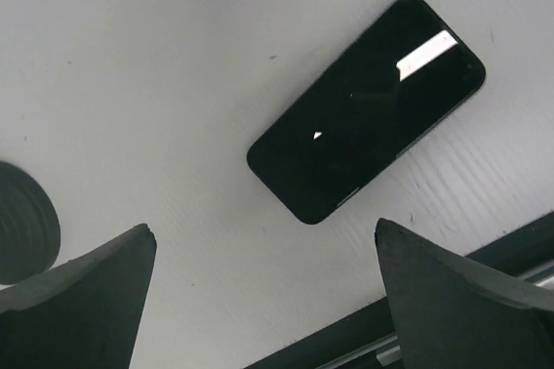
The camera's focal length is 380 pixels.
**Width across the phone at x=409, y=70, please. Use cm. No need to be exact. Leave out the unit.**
7

